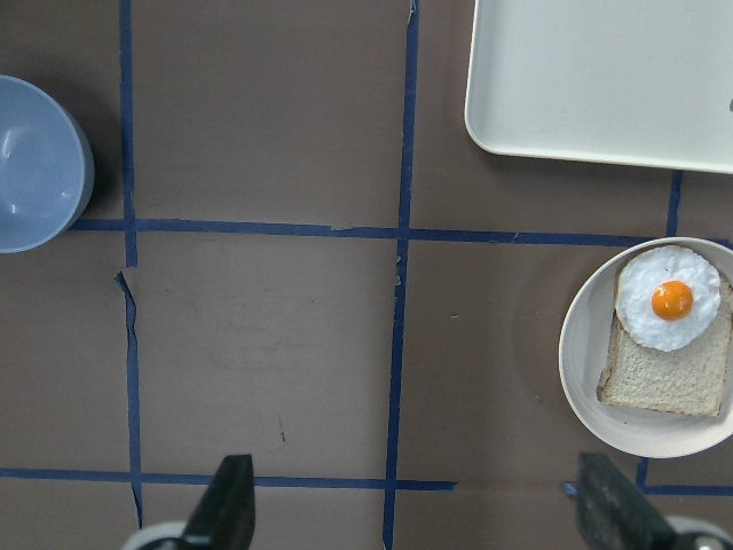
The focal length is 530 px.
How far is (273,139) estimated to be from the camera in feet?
1.513

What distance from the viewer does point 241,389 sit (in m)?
0.492

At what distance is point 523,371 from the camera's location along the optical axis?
495 mm

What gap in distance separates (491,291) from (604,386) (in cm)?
13.3

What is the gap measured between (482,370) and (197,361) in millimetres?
263

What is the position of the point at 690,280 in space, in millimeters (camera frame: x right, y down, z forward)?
(277, 3, 458)

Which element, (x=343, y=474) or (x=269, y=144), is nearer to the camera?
(x=269, y=144)

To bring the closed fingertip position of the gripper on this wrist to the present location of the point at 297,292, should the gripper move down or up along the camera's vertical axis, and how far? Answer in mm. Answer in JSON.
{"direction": "up", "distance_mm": 43}

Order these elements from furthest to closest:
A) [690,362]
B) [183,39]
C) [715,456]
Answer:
[715,456] > [690,362] > [183,39]

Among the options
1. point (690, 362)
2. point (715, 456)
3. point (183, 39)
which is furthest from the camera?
point (715, 456)

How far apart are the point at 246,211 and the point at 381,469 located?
272mm

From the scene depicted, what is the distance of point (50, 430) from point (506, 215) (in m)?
0.464

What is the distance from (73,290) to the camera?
477 millimetres

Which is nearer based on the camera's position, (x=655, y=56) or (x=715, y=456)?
(x=655, y=56)

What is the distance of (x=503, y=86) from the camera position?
45.6cm

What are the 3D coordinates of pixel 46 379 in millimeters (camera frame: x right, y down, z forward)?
(-297, 94, 487)

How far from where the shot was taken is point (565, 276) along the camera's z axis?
19.00 inches

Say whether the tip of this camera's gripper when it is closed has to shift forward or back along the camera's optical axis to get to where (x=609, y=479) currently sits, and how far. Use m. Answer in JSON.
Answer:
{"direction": "back", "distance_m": 0.032}

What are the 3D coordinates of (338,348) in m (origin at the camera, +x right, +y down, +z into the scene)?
(-0.029, 0.066, 0.488)

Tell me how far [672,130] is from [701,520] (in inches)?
14.88

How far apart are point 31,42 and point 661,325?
591 millimetres

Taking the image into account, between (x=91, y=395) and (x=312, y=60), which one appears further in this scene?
(x=91, y=395)

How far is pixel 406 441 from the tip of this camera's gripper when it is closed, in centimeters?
35.6

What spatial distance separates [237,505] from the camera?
0.426 ft

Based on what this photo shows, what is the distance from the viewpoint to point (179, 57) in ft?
1.478

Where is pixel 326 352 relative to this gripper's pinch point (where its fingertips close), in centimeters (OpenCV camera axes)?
(-5.2, 1.2, 32.8)

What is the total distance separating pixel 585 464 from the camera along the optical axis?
0.457 feet
